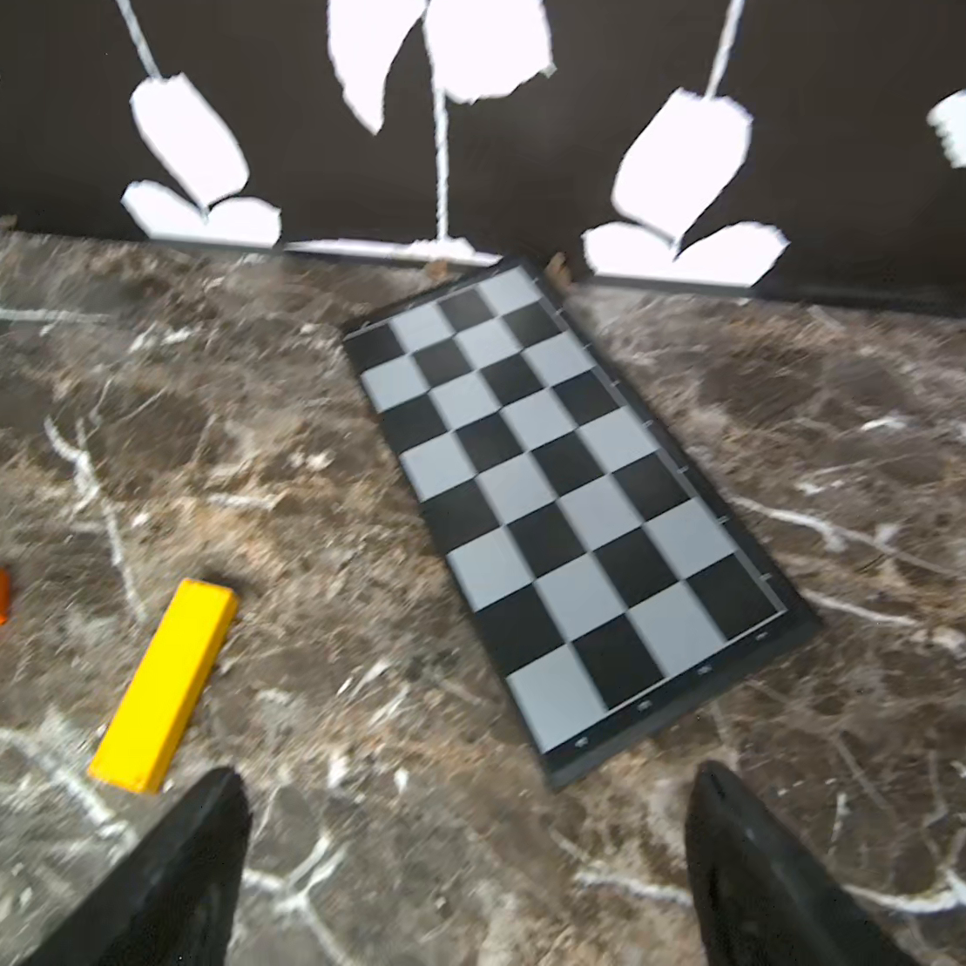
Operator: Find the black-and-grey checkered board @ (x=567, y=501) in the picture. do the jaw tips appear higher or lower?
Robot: Lower
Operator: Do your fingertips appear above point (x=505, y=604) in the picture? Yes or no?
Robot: No
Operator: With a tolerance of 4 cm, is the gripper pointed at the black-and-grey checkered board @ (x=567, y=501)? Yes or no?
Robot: No
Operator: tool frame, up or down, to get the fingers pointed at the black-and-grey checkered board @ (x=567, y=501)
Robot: Down
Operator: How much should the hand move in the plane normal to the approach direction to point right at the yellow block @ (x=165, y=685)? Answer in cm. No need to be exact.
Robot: 14 cm left, then 13 cm down
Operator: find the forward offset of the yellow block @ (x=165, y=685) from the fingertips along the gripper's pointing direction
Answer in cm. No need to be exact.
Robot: About 14 cm
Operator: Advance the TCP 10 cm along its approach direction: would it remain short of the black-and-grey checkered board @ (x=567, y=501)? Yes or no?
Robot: Yes
